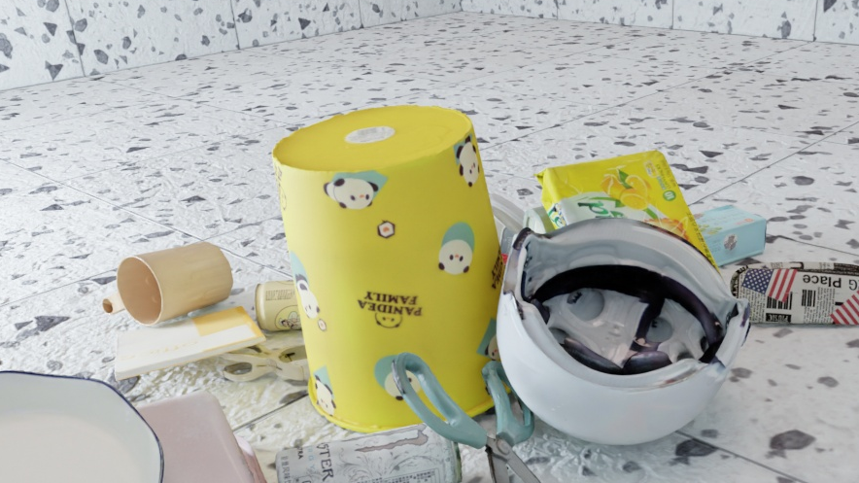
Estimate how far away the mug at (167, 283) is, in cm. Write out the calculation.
Edges: (102, 302), (233, 276)
True size ≈ 16.1 cm
Apparent size = √((233 − 102)² + (302 − 276)²) = 134 px
Focal length ≈ 890 px
Distance from the camera = focal length × true size / apparent size = 890 × 16.1 / 134 = 106.9 cm
